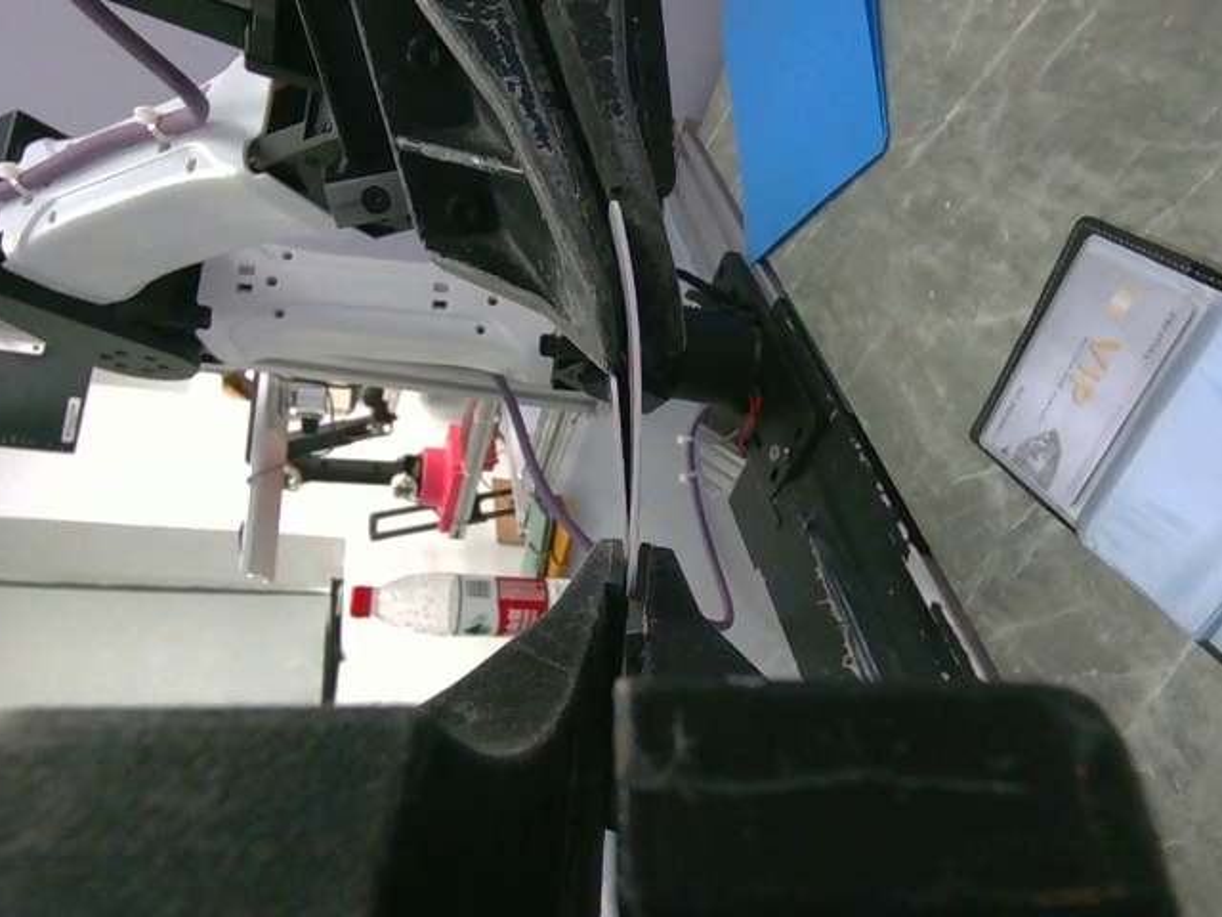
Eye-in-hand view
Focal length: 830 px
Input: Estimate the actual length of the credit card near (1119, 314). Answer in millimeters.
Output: roughly 93 mm
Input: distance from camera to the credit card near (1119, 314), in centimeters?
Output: roughly 30.4 cm
